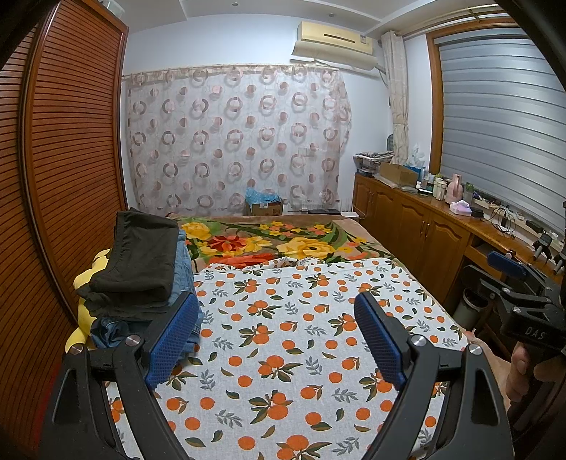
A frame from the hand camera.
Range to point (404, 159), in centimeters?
185.5 cm or so.
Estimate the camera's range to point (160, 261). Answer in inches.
Roughly 11.5 in.
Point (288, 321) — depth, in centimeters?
38.0 cm.
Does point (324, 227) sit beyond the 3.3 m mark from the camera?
no
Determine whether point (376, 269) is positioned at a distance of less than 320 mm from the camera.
no
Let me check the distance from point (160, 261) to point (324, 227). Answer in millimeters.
Around 1264 mm, point to point.
